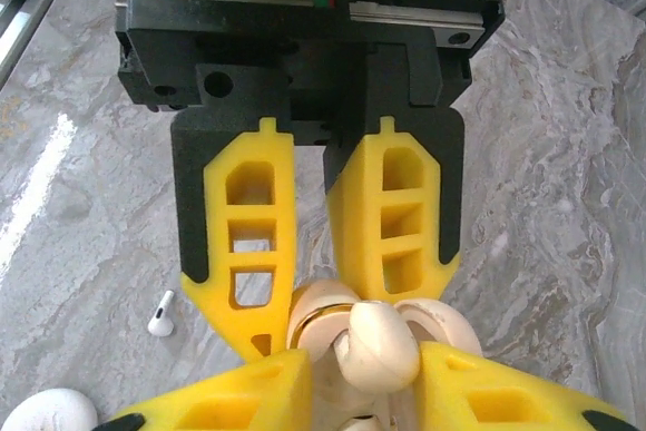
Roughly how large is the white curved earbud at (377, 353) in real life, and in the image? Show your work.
Physical size ≈ 1.9 cm
Opposite edges: (360, 301), (390, 392)
Apparent size = √((390 - 360)² + (392 - 301)²) = 96 px
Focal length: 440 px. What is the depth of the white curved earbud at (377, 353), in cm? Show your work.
Distance from the camera = focal length · physical size / apparent size = 440 · 1.9 / 96 = 8.7 cm
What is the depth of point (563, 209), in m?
0.490
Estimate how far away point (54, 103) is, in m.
0.333
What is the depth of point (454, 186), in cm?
12.7
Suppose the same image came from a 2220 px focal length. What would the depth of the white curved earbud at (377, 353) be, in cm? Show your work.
Distance from the camera = focal length · physical size / apparent size = 2220 · 1.9 / 96 = 43.9 cm
